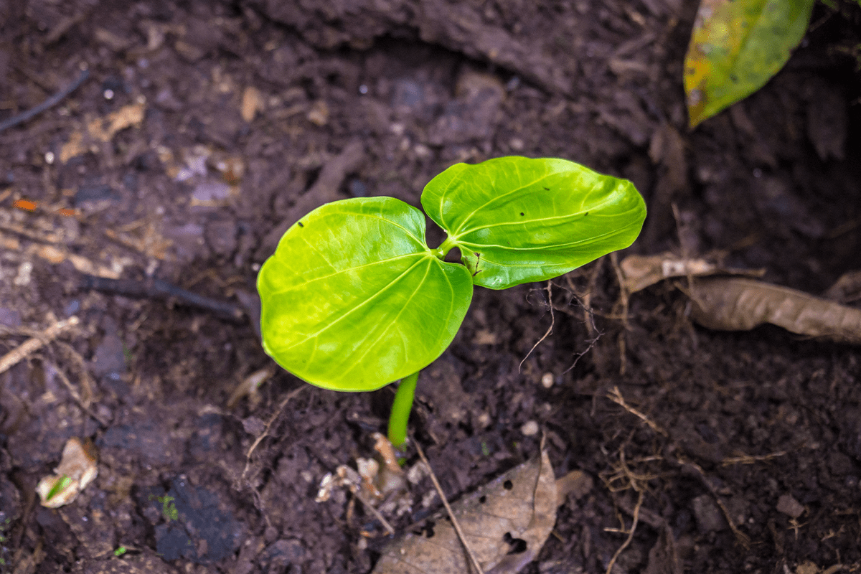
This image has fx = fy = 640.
Input: Next, the distance between the green leaf at x=530, y=217 and the plant sprout at x=409, y=288. (in cm)
Output: 3.0
Input: in the picture how much farther away the small twig at x=161, y=294 is than the green leaf at x=530, y=217
(in cm)
Output: 4.8
Input: Need depth of the plant sprout from the camera. (in cm)
Output: 13.3
Input: Between the brown organic debris at x=69, y=474 and the point at x=500, y=195, which is nearer the lens?
Output: point at x=500, y=195
Input: Give me the range from the camera to the point at x=246, y=213. (in cm)
Output: 20.2
